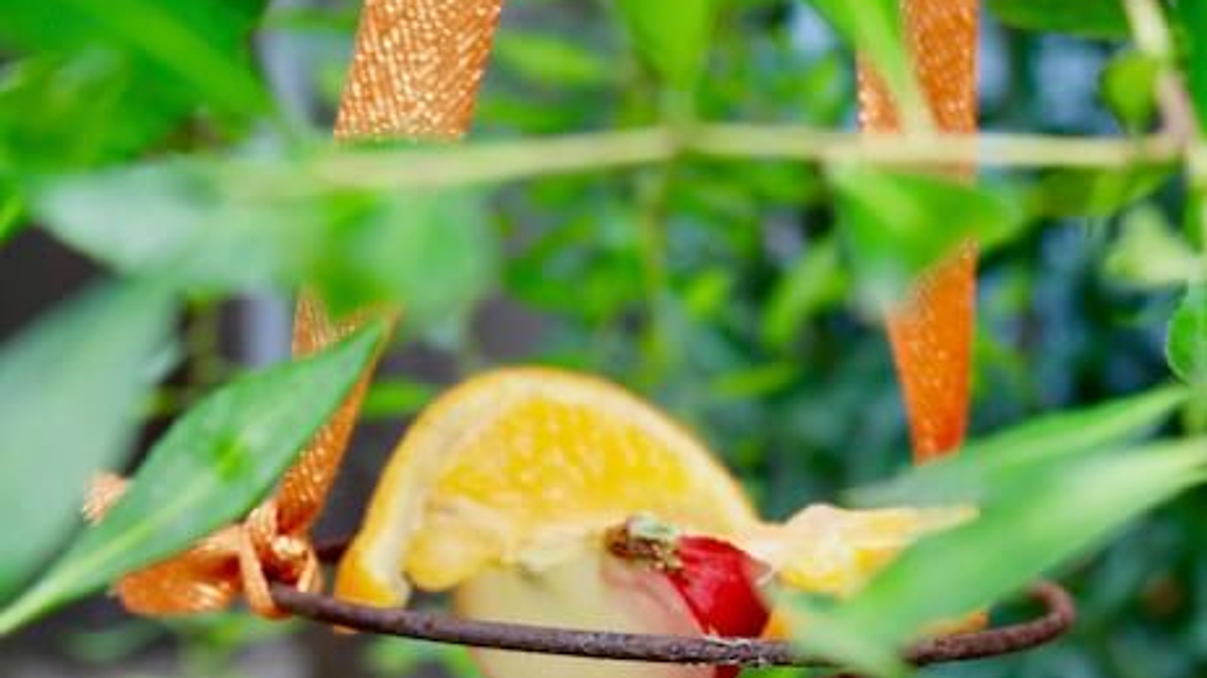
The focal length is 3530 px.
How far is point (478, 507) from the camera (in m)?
0.732
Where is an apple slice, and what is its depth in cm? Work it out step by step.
Location: (616, 606)
Edges: (475, 653), (765, 598)
Span in the image = √((765 − 475)² + (653 − 598)²) = 295 px
Real span ≈ 5.9 cm
Distance from the camera = focal length × real span / span in the image = 3530 × 5.9 / 295 = 70.6 cm
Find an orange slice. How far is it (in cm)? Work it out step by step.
Location: (530, 481)
Edges: (363, 522), (697, 444)
Span in the image = √((697 − 363)² + (522 − 444)²) = 343 px
Real span ≈ 7.2 cm
Distance from the camera = focal length × real span / span in the image = 3530 × 7.2 / 343 = 74.1 cm
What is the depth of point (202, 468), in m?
0.546
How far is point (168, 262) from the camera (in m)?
0.459
